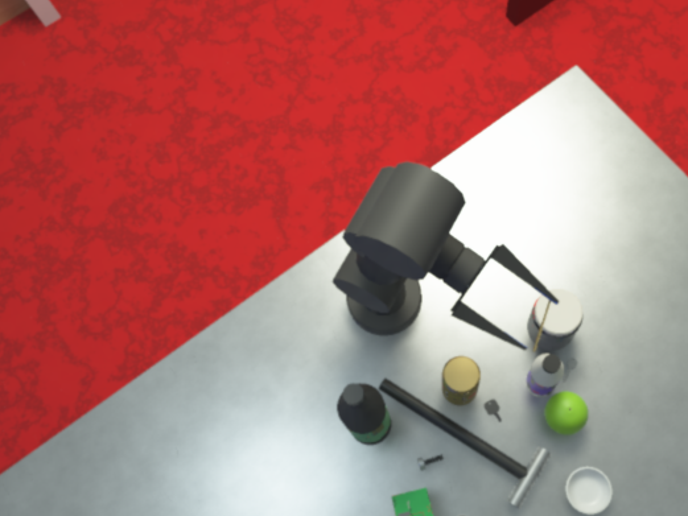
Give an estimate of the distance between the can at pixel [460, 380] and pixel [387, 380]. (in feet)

The straight-line distance between the can at pixel [460, 380] and pixel [387, 380] is 0.5 ft.

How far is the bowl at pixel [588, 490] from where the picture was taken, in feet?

Looking through the camera, the bowl at pixel [588, 490] is about 4.3 ft away.

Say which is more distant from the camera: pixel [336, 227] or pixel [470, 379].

Seen from the camera, of pixel [336, 227] and pixel [470, 379] the further one is pixel [336, 227].

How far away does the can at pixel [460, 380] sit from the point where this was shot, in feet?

The camera is separated from the can at pixel [460, 380] by 4.3 ft.

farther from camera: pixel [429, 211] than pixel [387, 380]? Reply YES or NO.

NO

